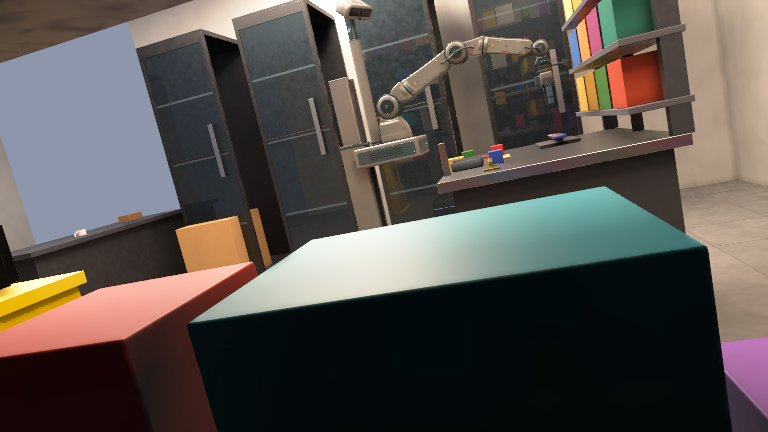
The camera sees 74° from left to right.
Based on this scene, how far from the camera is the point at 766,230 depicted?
2853 millimetres

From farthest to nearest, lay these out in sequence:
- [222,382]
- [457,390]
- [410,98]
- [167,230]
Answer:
1. [167,230]
2. [410,98]
3. [222,382]
4. [457,390]

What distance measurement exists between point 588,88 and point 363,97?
3.405 ft

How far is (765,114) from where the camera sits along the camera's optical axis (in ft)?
11.999

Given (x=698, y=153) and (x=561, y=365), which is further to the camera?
(x=698, y=153)

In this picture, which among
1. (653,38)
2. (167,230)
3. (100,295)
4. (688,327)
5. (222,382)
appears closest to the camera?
(688,327)

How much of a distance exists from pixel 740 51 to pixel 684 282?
4.673 meters

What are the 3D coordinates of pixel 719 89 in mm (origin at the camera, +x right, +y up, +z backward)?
(2773, 1046, -4176)

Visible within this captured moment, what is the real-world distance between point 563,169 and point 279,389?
1.492m

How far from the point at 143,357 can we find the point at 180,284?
0.098 m

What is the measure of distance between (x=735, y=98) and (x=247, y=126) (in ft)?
13.890

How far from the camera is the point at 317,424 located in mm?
216

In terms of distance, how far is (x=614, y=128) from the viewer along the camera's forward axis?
2330mm

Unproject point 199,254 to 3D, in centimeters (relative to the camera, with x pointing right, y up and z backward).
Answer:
(-154.7, -32.3, -423.7)

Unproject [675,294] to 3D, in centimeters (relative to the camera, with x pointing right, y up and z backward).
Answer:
(10.2, -2.7, -17.6)

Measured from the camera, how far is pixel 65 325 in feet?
0.962

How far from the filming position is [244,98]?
486.1cm

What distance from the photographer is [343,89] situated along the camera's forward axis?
232.8 cm

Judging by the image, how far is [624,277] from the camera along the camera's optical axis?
179mm

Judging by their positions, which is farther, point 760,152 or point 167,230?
point 167,230

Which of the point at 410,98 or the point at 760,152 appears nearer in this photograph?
the point at 410,98

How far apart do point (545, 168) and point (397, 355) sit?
147.4cm

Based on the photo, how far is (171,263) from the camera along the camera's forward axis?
4.727 meters
